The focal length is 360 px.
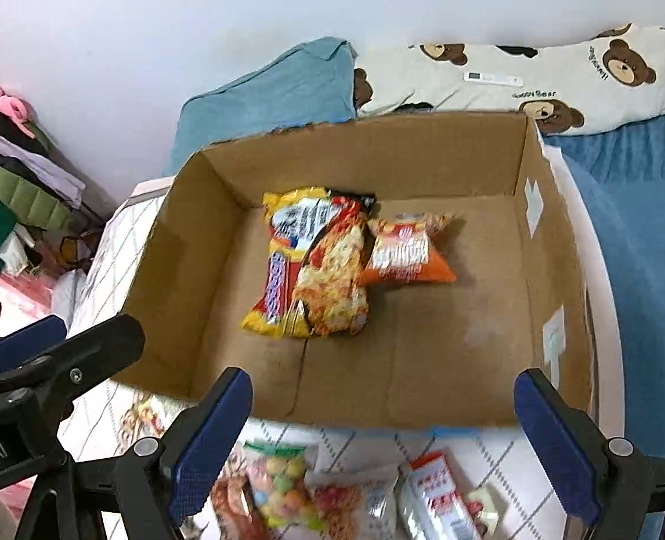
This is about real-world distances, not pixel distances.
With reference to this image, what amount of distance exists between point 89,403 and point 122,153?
5.130 feet

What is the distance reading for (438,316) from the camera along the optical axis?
303 mm

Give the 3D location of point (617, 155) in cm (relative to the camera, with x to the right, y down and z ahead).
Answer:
(70.3, -30.0, 65.9)

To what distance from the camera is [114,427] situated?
1.245 feet

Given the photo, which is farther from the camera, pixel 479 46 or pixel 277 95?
pixel 277 95

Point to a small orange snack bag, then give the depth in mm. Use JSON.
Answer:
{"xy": [408, 251], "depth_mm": 287}

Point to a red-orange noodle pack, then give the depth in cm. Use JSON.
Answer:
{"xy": [335, 280], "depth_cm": 31.8}

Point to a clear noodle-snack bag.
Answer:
[356,518]

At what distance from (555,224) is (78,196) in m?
2.121

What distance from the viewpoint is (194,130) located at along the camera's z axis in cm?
118.0

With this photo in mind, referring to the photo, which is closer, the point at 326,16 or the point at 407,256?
the point at 407,256

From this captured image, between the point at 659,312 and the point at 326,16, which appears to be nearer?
the point at 659,312

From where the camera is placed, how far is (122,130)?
1406mm

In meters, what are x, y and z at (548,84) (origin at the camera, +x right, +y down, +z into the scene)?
(0.557, -0.508, 0.739)

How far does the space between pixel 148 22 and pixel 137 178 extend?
3.188 feet

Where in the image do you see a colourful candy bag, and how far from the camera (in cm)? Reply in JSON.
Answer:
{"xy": [283, 483], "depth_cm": 28.7}

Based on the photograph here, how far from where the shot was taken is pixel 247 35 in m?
0.980

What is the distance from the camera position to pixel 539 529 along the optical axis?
0.667ft

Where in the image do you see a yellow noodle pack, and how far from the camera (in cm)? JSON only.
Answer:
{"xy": [277, 274], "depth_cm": 32.6}

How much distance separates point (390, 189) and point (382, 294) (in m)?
0.117

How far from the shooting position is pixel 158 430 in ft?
1.163

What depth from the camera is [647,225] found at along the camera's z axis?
1.838 feet

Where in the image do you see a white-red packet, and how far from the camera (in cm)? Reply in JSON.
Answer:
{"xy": [454, 524], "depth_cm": 22.1}
